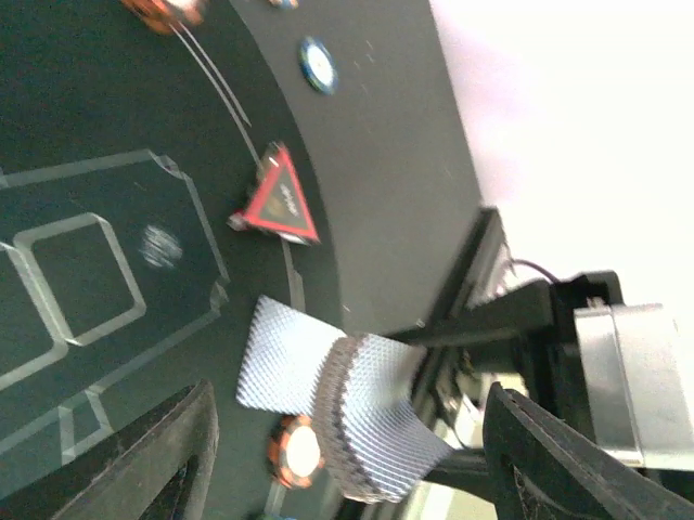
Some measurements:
what's the real distance the point at <196, 207> to the point at <232, 483>
Answer in centimeters. Tell me briefly.
=> 18.4 cm
Distance from the point at <599, 174> to the point at <270, 30> in centimeters? Tell me briefly.
=> Close to 53.8 cm.
For the point at <599, 174> and the point at <270, 30>, whose distance to the camera is larger? Tell me briefly.
=> Farther: the point at <599, 174>
Is the point at <196, 207> at less than 50 cm from the camera? Reply YES or NO.
=> YES
How far away from the viewer does the point at <132, 166> sit in centimeters? Tell me briefly.
=> Maybe 19.5 cm.
the point at <640, 351> further from lens than the point at <232, 483>
Reply YES or NO.
=> YES
Give me the range from the camera to the point at <344, 300>. Answer in centimeters. Tell me briefly.
=> Looks like 32.8 cm.
